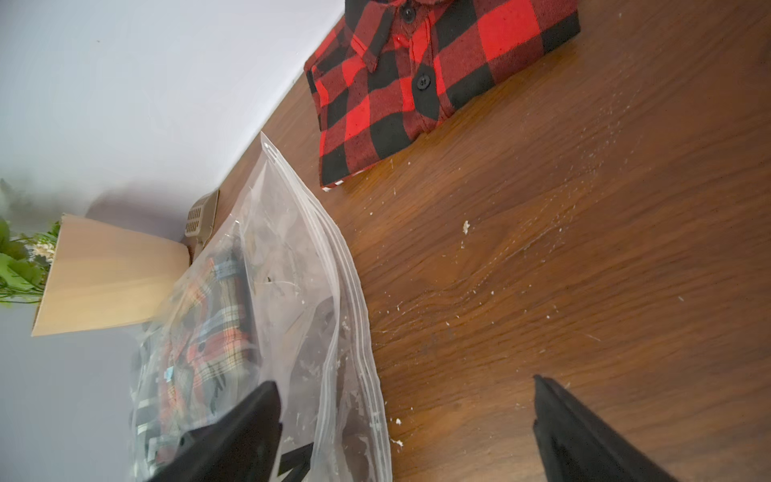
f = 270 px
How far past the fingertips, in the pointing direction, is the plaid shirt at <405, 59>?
Ignoring sideways offset, the plaid shirt at <405, 59> is ahead of the fingertips along the approach axis by 27.5 cm.

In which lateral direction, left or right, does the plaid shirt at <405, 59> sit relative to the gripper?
For alignment with the plaid shirt at <405, 59>, the direction of travel is right.

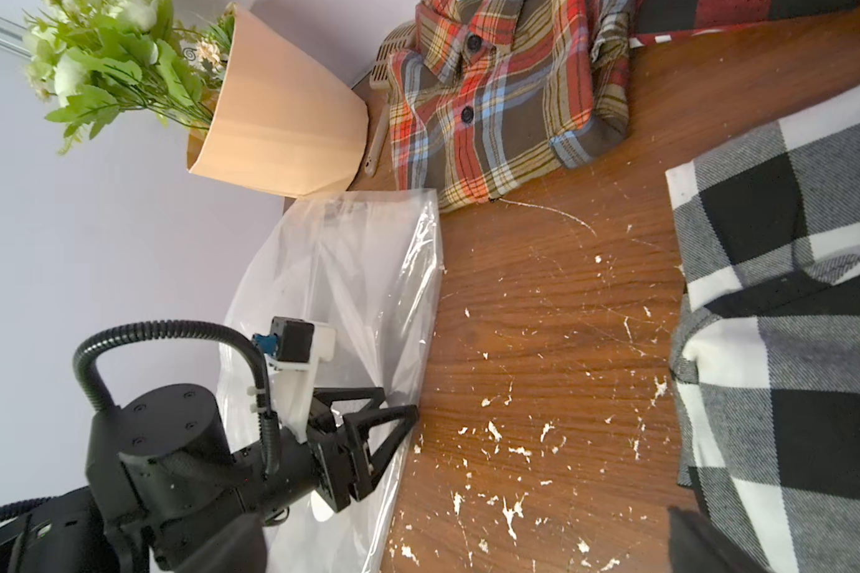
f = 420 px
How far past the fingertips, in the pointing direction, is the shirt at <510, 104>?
Ignoring sideways offset, the shirt at <510, 104> is ahead of the fingertips along the approach axis by 31.2 cm.

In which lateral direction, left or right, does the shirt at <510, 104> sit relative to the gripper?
For alignment with the shirt at <510, 104>, the direction of travel is right.

